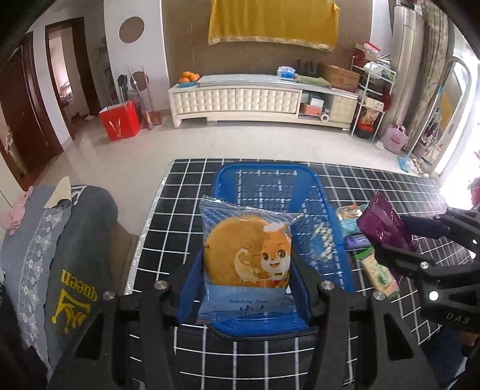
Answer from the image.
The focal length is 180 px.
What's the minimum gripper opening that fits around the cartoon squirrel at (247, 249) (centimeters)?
That'd be about 4.8cm.
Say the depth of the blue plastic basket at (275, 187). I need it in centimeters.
Depth: 32.9cm.
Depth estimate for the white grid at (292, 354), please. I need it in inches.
I'd estimate 8.2in.
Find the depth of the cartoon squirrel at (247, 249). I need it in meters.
Roughly 0.095m from the viewpoint.
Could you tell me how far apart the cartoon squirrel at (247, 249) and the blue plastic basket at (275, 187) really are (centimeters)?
24.6cm
